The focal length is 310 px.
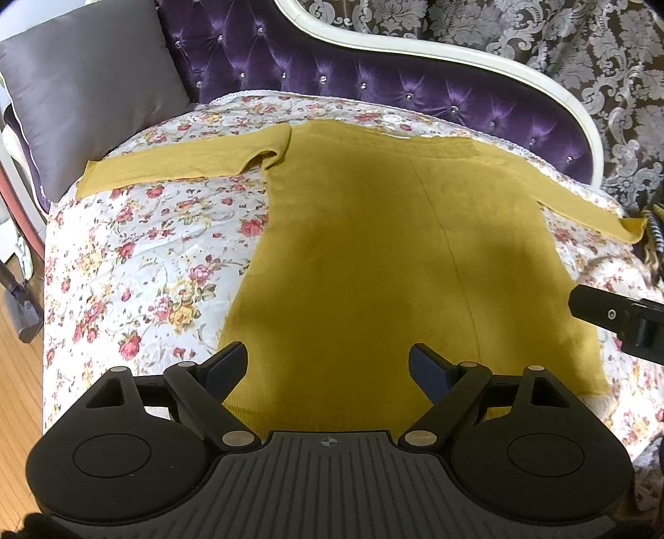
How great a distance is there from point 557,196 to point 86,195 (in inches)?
32.35

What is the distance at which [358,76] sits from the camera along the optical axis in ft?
1.872

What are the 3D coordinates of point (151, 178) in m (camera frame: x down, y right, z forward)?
(-0.141, -0.254, 0.378)

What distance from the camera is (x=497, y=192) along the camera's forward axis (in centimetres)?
41.1

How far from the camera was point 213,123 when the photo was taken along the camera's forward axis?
1.657 feet

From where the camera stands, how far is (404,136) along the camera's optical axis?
0.502 m

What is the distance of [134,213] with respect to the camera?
0.334 m

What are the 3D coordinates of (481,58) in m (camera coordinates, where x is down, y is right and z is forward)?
(-0.457, 0.322, 0.467)

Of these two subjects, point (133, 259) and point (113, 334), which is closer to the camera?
point (113, 334)

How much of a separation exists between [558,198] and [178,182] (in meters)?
0.643

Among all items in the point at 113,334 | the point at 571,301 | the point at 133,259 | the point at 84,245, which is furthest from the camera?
the point at 84,245

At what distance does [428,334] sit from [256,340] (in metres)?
0.146

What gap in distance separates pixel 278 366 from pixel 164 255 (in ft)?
0.550

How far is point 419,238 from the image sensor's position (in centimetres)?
33.0

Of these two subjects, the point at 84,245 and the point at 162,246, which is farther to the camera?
the point at 84,245

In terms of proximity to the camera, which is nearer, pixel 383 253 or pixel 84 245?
pixel 383 253

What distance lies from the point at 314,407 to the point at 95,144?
0.553m

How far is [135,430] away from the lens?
5.6 centimetres

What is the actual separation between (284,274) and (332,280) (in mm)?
43

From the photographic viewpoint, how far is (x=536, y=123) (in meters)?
0.482

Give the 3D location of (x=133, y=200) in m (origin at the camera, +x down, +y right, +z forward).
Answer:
(-0.101, -0.258, 0.342)

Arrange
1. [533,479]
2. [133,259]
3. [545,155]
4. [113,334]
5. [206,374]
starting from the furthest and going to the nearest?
[545,155] > [133,259] > [113,334] > [206,374] > [533,479]

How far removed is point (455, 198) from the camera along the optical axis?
1.278 feet
